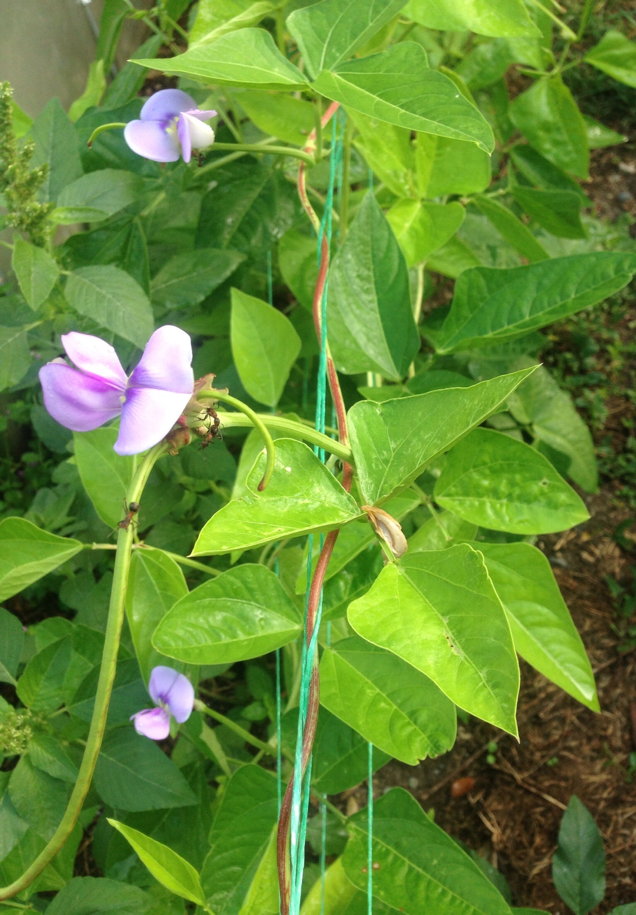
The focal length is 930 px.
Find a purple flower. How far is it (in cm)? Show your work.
Location: (120, 391)
Opposite edges: (43, 391), (193, 382)
Size in the image = sqrt((193 - 43)^2 + (391 - 382)^2) = 150 px
Actual size: about 3.3 cm
Depth = focal length * actual size / size in the image = 930 * 3.3 / 150 = 20.5 cm
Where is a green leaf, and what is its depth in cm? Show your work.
Location: (416, 431)
Opposite edges: (356, 465), (530, 369)
Size in the image = sqrt((530 - 356)^2 + (465 - 369)^2) = 199 px
Actual size: about 5.1 cm
Depth = focal length * actual size / size in the image = 930 * 5.1 / 199 = 23.8 cm
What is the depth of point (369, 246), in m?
0.336
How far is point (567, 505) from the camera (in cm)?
29.7
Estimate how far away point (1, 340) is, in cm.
33.5
